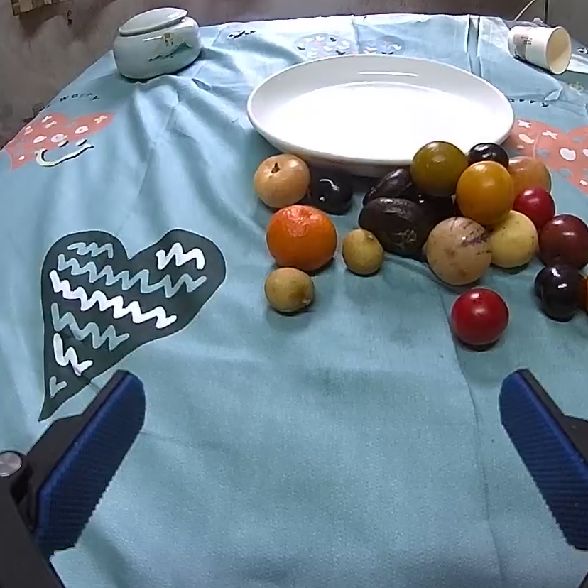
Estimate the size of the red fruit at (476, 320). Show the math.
Real size ~ 3.4 cm
Endpoints: (464, 347), (492, 290)
Size in pixels = sqrt((492 - 464)**2 + (347 - 290)**2) = 64 px
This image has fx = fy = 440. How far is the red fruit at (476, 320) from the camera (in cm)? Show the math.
Distance = focal length * real size / size in pixels = 440 * 3.4 / 64 = 23.4 cm
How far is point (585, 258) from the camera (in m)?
0.247
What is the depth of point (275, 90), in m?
0.441
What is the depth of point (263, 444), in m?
0.193
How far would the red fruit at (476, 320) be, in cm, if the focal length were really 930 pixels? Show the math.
Distance = focal length * real size / size in pixels = 930 * 3.4 / 64 = 49.4 cm
